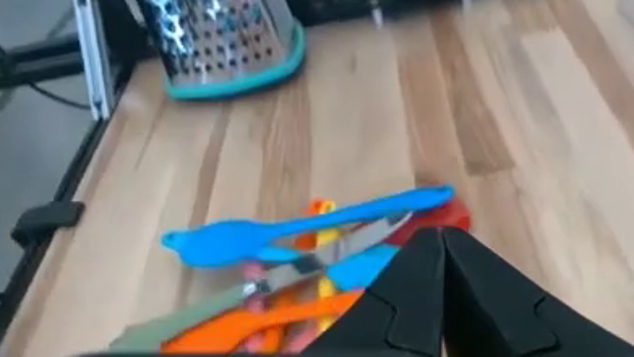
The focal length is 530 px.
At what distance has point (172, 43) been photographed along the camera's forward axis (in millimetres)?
540

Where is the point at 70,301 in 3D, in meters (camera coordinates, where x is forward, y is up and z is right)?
(0.434, -0.093, -0.185)

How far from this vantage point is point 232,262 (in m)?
0.379

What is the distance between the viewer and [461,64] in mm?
515

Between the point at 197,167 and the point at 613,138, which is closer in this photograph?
the point at 613,138

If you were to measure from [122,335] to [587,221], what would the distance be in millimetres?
334

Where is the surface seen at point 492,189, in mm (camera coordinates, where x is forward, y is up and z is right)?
(394, -8, 136)

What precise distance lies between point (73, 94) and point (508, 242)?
1.793 feet

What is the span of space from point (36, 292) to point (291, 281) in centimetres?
22.2

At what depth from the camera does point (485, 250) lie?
8.7 centimetres

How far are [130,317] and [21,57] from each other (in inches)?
18.50

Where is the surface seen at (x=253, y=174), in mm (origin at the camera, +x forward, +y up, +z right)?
(481, 4, -54)

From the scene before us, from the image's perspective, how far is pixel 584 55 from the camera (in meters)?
0.473

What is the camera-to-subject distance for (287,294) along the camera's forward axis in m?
0.359

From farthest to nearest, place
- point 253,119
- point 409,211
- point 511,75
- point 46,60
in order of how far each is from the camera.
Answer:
point 46,60 → point 253,119 → point 511,75 → point 409,211

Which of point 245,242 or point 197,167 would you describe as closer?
point 245,242

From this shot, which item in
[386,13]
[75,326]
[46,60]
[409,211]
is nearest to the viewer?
[409,211]

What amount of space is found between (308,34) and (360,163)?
241 millimetres

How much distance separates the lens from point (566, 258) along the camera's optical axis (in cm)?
33.6

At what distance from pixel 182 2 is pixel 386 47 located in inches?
8.29

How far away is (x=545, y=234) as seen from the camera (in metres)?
0.353

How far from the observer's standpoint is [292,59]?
1.822ft

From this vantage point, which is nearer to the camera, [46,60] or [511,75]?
[511,75]
